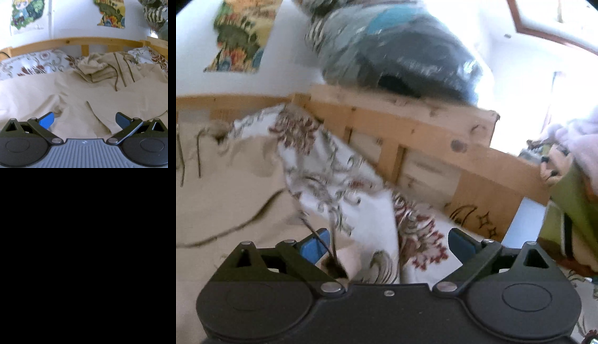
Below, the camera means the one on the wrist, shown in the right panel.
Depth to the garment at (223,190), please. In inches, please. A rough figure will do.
11 inches
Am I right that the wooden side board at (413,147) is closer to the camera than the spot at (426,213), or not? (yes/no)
no
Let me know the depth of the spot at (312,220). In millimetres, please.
246 millimetres
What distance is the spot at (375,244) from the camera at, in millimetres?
207 millimetres
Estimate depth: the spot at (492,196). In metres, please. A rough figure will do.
0.30 metres
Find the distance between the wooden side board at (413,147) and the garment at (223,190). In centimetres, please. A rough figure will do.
40 centimetres
